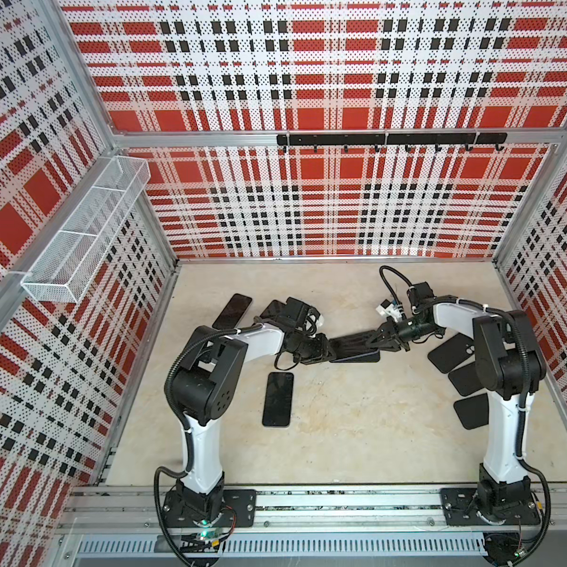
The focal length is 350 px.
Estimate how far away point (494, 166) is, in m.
1.000
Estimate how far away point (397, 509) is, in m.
0.760
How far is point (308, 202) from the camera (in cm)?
111.1
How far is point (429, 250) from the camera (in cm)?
127.1
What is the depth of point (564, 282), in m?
0.955
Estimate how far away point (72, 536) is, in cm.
72.5
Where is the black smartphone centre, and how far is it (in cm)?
(277, 412), 88.3 cm
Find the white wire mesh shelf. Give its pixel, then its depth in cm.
(62, 272), 69.2 cm
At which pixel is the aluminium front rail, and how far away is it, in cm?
(326, 521), 74.2 cm
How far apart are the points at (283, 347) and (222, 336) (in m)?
0.201
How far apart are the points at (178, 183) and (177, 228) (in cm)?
18.5
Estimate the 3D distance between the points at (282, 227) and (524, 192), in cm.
77.2
